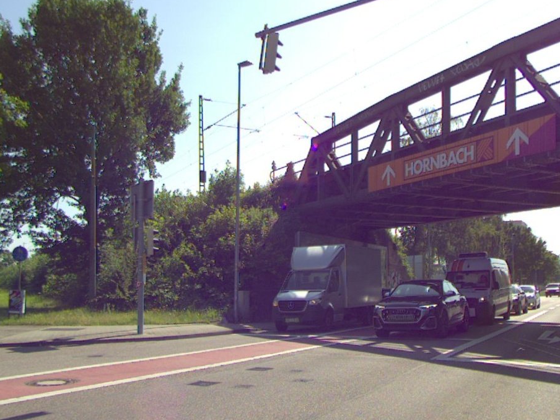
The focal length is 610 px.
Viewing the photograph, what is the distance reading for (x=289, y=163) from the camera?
108 ft

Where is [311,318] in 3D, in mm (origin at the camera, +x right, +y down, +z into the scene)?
(1046, 3524, 20429)

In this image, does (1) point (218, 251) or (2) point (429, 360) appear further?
(1) point (218, 251)

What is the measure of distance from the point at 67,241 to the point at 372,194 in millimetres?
18028

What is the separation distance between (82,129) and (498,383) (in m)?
24.7

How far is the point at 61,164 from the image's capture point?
3011 centimetres

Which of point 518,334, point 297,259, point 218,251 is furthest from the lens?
point 218,251

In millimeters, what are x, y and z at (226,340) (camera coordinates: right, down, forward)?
(-1572, 3653, 17505)

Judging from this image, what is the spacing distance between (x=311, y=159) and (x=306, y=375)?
21536 millimetres

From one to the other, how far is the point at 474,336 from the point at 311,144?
50.3 feet

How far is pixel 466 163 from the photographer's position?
20984 millimetres

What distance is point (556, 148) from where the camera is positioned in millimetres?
18402

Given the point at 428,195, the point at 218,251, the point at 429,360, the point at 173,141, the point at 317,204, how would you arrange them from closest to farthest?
the point at 429,360, the point at 428,195, the point at 218,251, the point at 317,204, the point at 173,141

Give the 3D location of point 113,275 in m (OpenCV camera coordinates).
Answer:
(-7.75, 2.95, 27.84)

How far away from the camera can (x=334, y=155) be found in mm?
30083

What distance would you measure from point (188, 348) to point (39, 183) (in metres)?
20.8

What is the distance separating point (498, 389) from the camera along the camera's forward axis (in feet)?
29.9

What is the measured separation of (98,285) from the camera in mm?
29182

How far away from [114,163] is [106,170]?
2.12 meters

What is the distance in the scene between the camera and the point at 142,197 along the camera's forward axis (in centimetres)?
1864

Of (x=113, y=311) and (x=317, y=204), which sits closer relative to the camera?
(x=113, y=311)

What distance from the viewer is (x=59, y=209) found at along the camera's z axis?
30.2 meters

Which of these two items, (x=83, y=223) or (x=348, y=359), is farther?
(x=83, y=223)
